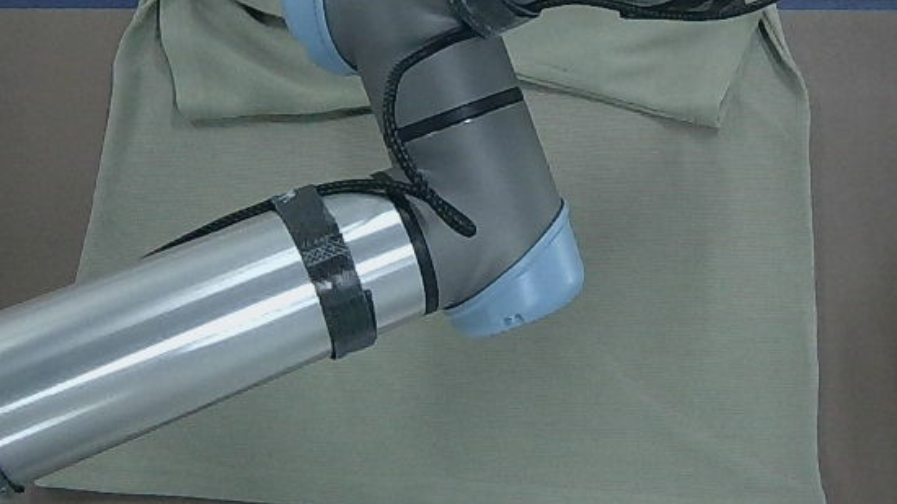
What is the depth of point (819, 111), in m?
0.86
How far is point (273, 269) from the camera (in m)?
0.51
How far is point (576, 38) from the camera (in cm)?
88.0
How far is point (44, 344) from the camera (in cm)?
48.0
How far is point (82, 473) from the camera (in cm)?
76.1
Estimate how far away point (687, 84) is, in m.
0.87
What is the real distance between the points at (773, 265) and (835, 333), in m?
0.06
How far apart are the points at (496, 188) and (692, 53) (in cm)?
37.3
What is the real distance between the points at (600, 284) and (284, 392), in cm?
23.4
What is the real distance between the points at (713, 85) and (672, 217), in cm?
11.2
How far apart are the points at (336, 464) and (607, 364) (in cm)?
19.6
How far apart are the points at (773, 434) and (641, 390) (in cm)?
9.4
